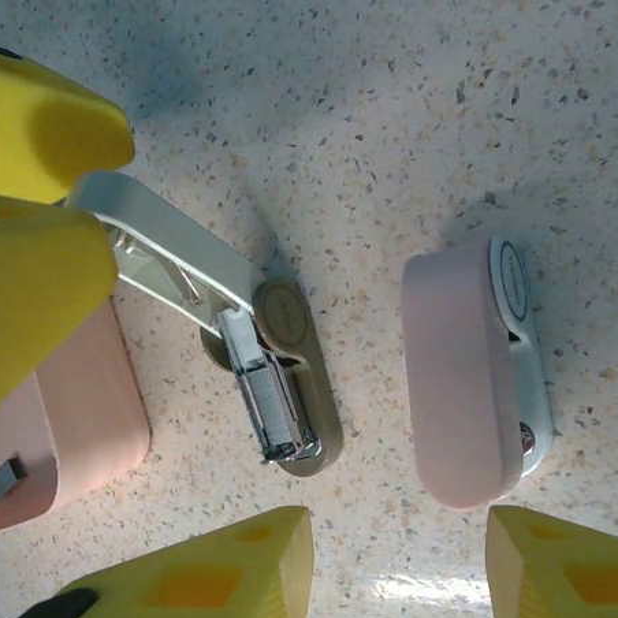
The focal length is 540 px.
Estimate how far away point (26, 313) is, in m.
0.09
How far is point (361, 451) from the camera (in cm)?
18.0
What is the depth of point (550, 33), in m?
0.14
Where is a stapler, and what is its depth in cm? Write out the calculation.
Location: (256, 324)
Edge pixels: (124, 175), (339, 449)
Span in the image = √((339 - 124)² + (449 - 175)²) = 348 px
True span ≈ 10.4 cm
Depth = focal length × true span / span in the image = 540 × 10.4 / 348 = 16.1 cm
